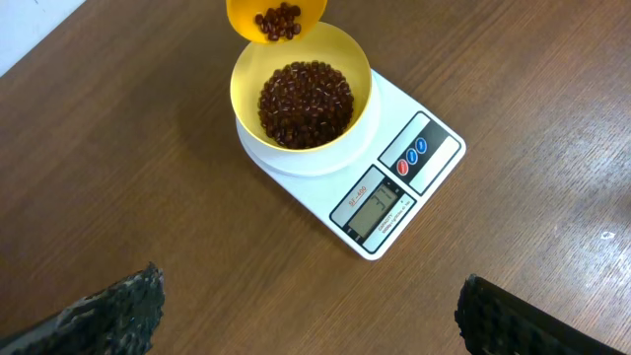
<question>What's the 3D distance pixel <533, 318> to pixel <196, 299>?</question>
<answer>0.312 metres</answer>
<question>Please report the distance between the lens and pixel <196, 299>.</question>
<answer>0.317 metres</answer>
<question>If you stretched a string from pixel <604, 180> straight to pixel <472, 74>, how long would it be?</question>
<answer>0.167 metres</answer>
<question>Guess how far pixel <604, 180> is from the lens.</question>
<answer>0.313 metres</answer>
